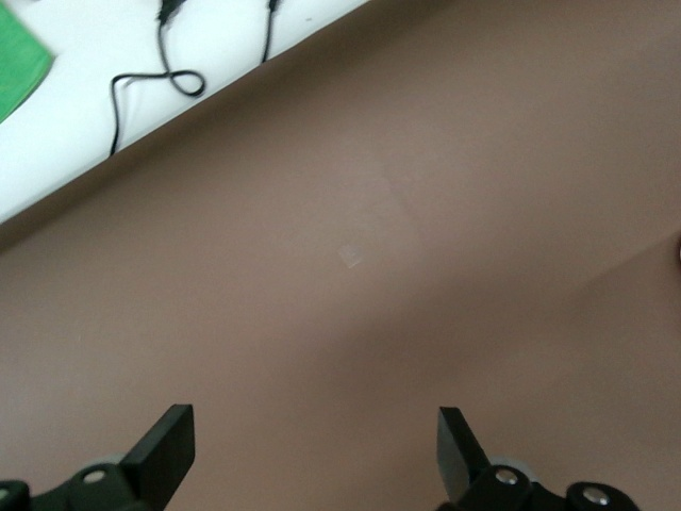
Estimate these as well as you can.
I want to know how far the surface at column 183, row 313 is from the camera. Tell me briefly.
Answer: Looks like 22.4 inches.
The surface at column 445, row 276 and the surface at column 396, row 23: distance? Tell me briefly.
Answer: roughly 12.5 inches
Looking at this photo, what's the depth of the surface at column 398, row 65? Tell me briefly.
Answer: Somewhere near 20.0 inches.
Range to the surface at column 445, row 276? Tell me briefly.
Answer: About 20.9 inches.
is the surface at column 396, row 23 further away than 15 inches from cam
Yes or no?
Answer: yes
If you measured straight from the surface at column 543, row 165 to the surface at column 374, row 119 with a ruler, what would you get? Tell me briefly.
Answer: Roughly 8.6 inches in a straight line.
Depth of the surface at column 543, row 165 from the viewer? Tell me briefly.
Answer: Close to 20.2 inches.
